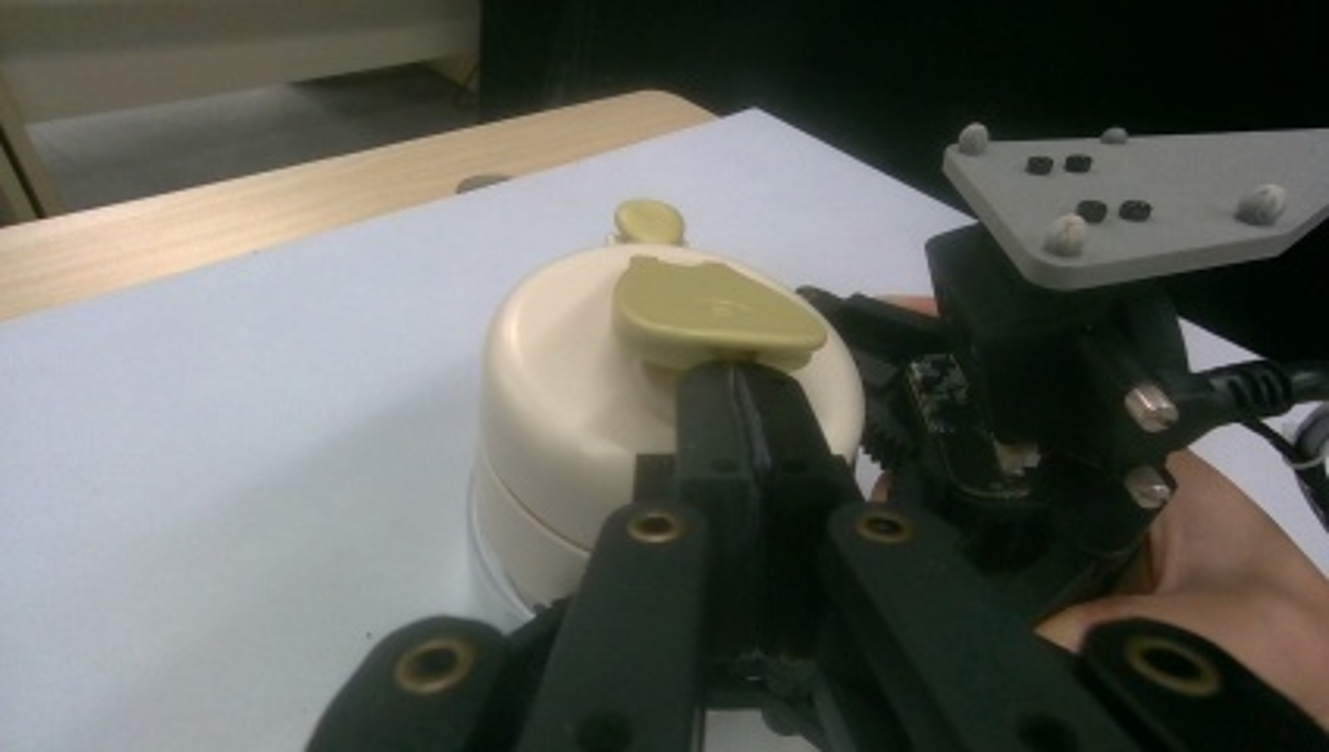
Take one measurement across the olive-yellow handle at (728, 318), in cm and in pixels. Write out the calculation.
True size ~ 3.5 cm
Edge pixels: (615, 312), (828, 324)
Size in pixels = sqrt((828 - 615)**2 + (324 - 312)**2) = 213 px
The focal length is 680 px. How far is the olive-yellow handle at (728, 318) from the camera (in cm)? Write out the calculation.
Distance from the camera = focal length * true size / size in pixels = 680 * 3.5 / 213 = 11.2 cm
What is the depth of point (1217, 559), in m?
0.13
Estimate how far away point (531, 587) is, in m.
0.12
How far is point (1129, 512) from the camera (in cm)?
12.5
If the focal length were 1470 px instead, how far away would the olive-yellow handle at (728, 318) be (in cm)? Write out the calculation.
Distance from the camera = focal length * true size / size in pixels = 1470 * 3.5 / 213 = 24.2 cm
